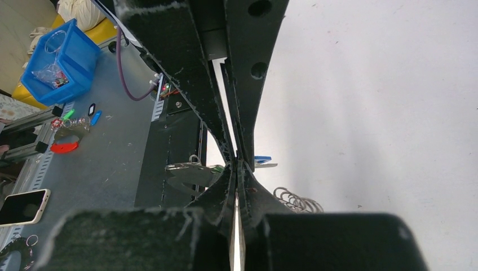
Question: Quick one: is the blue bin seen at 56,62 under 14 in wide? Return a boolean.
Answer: true

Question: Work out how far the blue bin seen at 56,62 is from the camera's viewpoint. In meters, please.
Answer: 0.678 m

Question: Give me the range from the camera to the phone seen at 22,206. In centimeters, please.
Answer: 59.0 cm

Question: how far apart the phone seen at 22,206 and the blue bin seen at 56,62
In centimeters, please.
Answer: 39.0 cm

